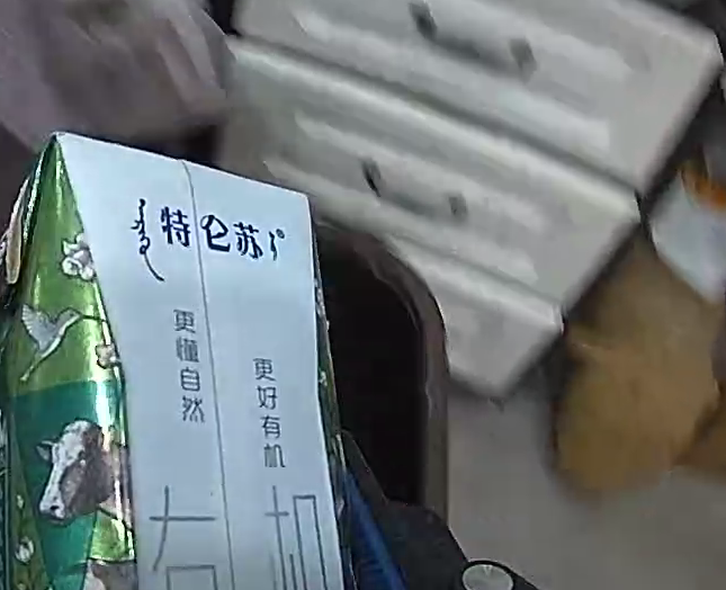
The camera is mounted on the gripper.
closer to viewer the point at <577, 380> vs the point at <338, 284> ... point at <338, 284>
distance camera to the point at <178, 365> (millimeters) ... 87
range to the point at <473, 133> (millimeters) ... 657
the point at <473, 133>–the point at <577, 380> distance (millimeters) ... 383
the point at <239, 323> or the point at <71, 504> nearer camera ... point at <71, 504>
